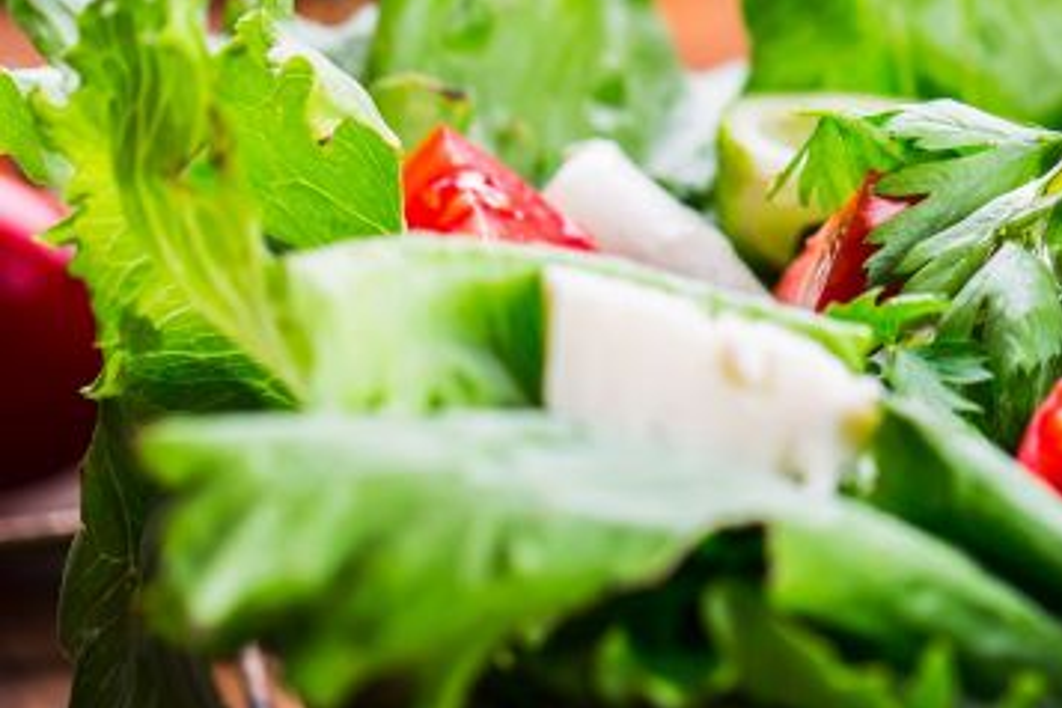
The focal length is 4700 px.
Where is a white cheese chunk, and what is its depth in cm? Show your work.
Pixel: (700, 379)
Edges: (545, 325), (867, 435)
Span in the image = sqrt((867 - 545)^2 + (435 - 325)^2) = 340 px
Actual span: about 3.9 cm
Distance = focal length * actual span / span in the image = 4700 * 3.9 / 340 = 53.9 cm
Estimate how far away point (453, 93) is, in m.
0.713
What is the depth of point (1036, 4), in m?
0.755
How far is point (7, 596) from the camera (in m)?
0.693
